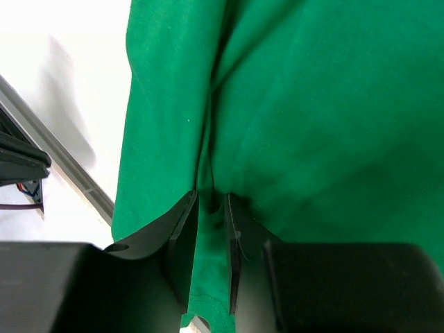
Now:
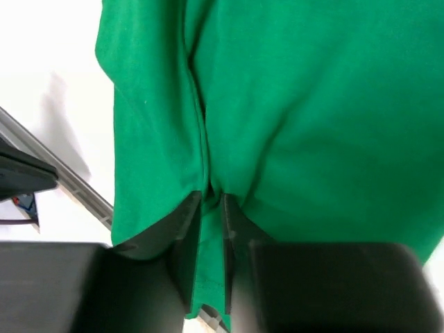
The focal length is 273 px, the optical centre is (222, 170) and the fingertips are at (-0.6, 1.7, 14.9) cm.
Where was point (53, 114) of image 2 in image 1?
[56, 96]
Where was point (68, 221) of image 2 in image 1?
[71, 213]
